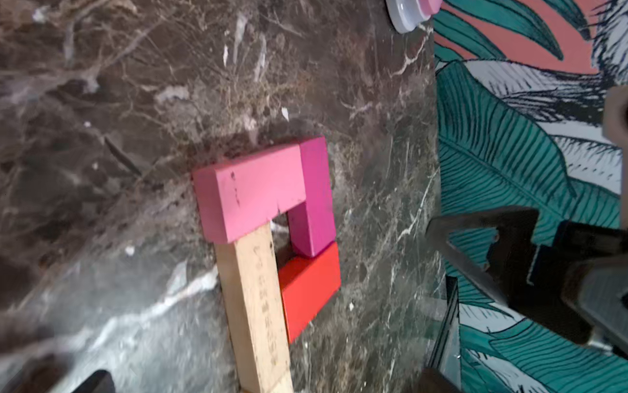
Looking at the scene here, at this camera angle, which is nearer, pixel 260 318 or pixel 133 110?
pixel 133 110

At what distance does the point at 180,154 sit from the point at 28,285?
6.5 cm

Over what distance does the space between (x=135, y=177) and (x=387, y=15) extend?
0.945ft

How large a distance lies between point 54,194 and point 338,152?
0.183m

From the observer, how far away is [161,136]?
11.6 cm

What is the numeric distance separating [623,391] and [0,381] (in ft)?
2.688

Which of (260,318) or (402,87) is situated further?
(402,87)

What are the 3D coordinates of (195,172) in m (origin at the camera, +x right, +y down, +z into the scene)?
(-0.050, -0.009, 0.129)

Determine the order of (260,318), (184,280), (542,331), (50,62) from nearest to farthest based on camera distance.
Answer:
(50,62), (184,280), (260,318), (542,331)

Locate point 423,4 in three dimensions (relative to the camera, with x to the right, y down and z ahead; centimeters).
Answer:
(9.3, -15.9, 31.0)

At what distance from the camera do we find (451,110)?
1.854 ft

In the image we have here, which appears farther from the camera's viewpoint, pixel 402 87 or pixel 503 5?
pixel 503 5

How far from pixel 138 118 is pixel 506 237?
245 mm

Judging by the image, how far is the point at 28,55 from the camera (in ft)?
0.260

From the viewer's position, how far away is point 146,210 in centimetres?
11.1

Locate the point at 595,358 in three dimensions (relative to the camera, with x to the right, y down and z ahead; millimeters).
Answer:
(448, 247, 608)

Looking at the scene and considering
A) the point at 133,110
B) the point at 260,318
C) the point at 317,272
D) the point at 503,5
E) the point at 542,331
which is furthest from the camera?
the point at 542,331

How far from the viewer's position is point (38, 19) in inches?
3.20

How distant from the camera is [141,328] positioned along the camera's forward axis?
0.111 metres

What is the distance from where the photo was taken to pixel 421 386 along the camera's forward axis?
0.322ft

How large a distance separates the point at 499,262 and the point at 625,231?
64mm

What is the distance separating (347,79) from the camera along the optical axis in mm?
251

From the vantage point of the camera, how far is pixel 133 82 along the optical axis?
4.18 inches
